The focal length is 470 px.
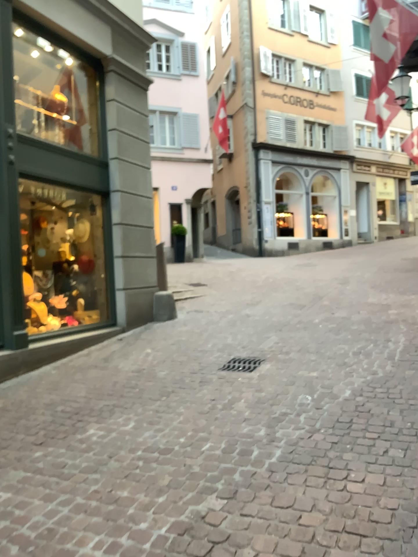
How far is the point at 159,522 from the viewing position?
2178mm

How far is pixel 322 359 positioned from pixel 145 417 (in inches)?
75.7

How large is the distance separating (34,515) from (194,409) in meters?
1.48

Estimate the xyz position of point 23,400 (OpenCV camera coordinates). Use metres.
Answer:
(-1.60, 1.12, 4.09)

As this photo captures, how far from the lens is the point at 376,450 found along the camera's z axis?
266cm

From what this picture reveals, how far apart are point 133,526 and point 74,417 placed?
5.20ft

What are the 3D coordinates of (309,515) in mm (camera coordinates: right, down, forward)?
(455, 1095, 2111)

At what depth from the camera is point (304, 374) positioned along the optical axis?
4.18 meters

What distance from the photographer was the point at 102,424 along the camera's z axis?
3434mm

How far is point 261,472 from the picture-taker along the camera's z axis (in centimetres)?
254

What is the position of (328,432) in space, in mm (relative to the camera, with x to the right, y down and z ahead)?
(760, 1012, 2957)

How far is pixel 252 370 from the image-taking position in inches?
175

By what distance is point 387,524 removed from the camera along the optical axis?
6.59 ft

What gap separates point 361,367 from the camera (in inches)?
165

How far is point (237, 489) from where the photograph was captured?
7.82 ft
